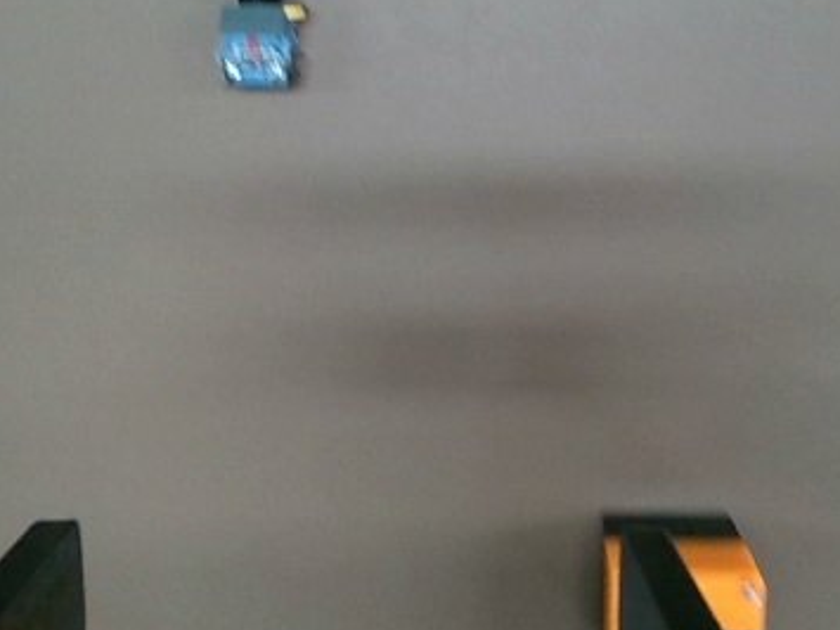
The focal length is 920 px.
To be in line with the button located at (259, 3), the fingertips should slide 6.6 centimetres left.
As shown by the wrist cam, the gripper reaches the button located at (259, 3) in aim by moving up.
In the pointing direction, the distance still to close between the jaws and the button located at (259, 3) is 30.8 centimetres.
